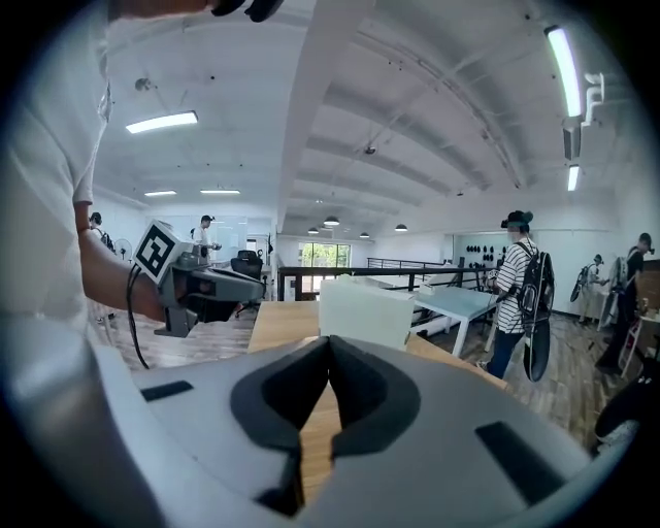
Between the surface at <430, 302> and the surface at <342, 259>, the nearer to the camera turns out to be the surface at <430, 302>.
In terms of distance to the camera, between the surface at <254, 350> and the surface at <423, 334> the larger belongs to the surface at <423, 334>.
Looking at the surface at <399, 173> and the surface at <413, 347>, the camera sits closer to the surface at <413, 347>.
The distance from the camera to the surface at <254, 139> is 9.4 ft.
